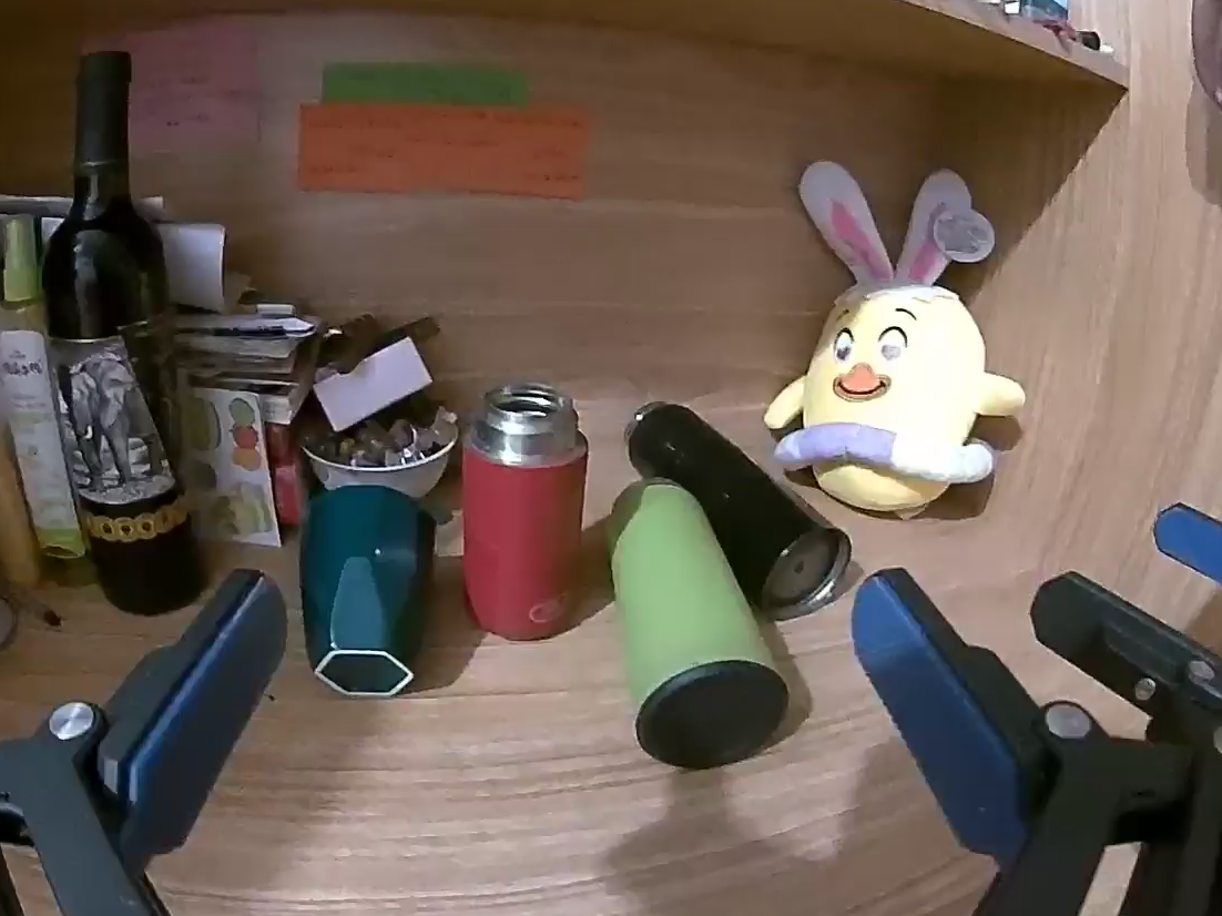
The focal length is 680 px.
toward the small bowl at <418, 472>, the camera-relative depth direction for the green cup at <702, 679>: farther
Pushing the wine bottle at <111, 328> to the small bowl at <418, 472> moves it, in depth from the camera, farther
For the wine bottle to get to the green cup, it must be dragged across the image to the right.
In this photo, the way the green cup must go, left or right, to reach the small bowl at <418, 472> is left.
the on-screen vertical direction for getting the wine bottle to the green cup is down
The way the wine bottle must go, vertically in the frame, to land at the small bowl at <418, 472> is down.
